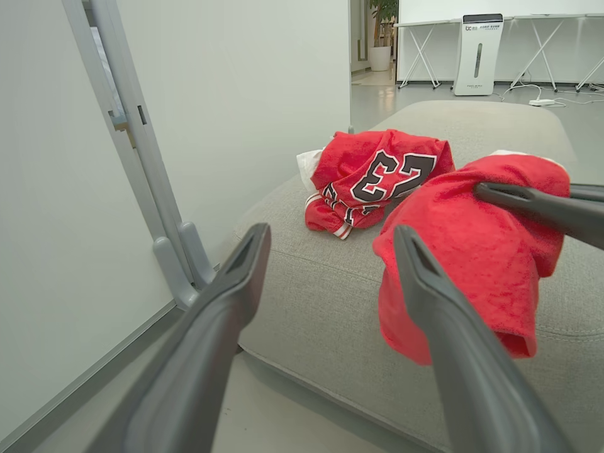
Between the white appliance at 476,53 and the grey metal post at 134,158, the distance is 290 cm.
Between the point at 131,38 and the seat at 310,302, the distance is 53 cm.
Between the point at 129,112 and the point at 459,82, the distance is 292 cm.
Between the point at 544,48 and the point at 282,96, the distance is 283 cm.
